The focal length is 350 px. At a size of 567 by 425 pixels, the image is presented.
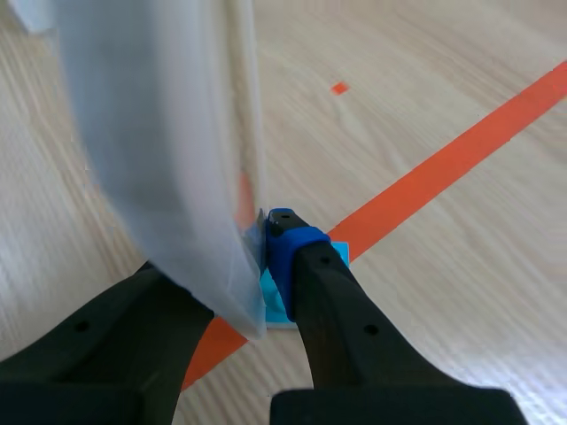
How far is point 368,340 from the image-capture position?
0.206 feet

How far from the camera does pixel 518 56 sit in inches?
9.34

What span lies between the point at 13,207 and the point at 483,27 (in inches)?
13.10

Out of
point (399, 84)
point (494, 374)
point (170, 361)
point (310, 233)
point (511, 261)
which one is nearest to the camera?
point (170, 361)

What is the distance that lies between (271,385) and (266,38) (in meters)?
0.228

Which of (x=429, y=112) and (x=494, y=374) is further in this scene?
(x=429, y=112)

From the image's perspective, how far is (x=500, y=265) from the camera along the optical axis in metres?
0.169

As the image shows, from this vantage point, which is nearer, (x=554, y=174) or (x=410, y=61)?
(x=554, y=174)

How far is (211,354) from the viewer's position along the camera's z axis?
0.153 metres

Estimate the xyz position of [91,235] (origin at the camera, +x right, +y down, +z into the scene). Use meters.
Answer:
(-0.105, 0.013, 0.183)

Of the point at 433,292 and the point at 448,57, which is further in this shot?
the point at 448,57

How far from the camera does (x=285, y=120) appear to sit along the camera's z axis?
0.216 metres

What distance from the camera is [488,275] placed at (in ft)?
0.548

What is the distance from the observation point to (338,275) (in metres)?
0.084

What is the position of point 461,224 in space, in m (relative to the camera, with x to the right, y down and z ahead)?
(0.090, 0.007, 0.180)

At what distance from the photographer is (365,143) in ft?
0.675

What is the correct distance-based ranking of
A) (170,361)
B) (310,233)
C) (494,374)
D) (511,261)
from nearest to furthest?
(170,361), (310,233), (494,374), (511,261)

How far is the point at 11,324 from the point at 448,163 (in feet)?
0.788

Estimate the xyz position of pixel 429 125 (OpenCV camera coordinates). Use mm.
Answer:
(86, -52, 211)

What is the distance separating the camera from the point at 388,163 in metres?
0.199

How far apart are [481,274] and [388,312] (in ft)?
0.166

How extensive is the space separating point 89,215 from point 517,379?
223 mm

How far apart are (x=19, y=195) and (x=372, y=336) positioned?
0.218m
